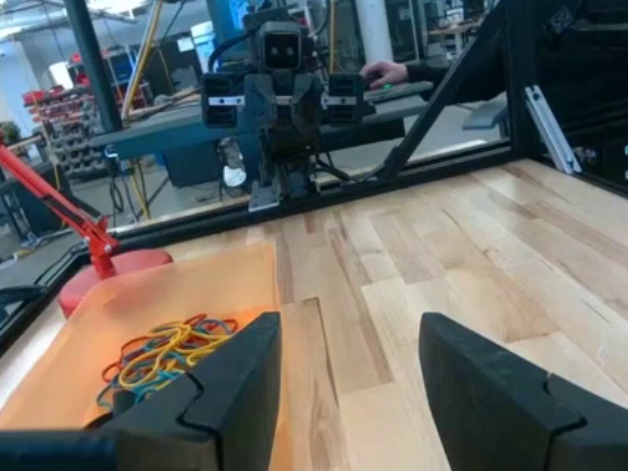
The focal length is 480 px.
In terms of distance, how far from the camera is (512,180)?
49.3 cm

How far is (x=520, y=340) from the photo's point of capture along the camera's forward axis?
0.296 metres

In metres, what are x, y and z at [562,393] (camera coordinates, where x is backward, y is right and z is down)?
(-0.067, 0.035, 0.022)

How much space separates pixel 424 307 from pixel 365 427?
4.34 inches

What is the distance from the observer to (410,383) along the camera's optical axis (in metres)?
0.285

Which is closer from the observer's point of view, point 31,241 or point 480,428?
point 480,428

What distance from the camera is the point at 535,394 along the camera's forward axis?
0.219 feet

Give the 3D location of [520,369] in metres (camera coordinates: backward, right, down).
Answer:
(-0.075, 0.033, 0.021)

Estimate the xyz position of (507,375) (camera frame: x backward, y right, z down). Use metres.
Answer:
(-0.073, 0.030, 0.022)

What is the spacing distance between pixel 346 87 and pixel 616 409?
0.552m

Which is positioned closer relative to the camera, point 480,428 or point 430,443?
point 480,428

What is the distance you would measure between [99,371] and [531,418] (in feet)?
1.219

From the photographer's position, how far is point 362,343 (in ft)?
1.067

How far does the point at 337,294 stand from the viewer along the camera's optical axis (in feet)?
1.258

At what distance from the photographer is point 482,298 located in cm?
33.9

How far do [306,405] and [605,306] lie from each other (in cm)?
20.1

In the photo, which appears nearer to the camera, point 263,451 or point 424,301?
point 263,451

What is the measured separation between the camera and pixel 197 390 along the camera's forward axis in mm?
67

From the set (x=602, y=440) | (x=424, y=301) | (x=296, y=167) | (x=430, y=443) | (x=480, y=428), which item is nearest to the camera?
(x=602, y=440)

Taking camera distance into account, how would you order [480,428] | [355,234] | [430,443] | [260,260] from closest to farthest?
[480,428] < [430,443] < [260,260] < [355,234]

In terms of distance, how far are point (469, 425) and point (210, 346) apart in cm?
29.3

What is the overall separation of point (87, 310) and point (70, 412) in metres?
0.088

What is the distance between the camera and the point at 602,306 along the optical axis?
1.005ft
